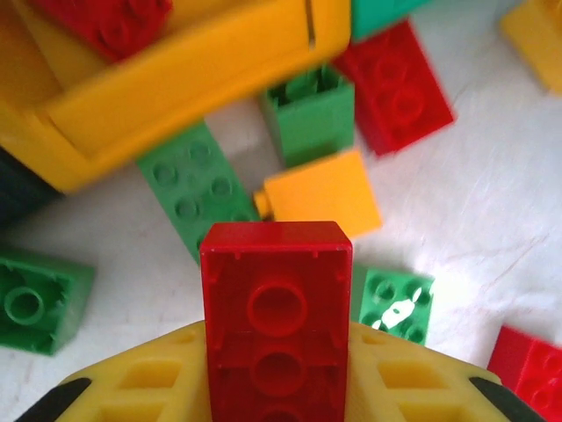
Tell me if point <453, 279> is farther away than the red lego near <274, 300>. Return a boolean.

true

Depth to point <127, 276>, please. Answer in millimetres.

Around 153 mm.

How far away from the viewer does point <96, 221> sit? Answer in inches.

The depth is 5.9 in.

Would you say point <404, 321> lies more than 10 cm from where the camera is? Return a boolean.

true

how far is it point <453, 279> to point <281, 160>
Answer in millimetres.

Approximately 102 mm.

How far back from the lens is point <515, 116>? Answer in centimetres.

I'd estimate 17.1 cm.

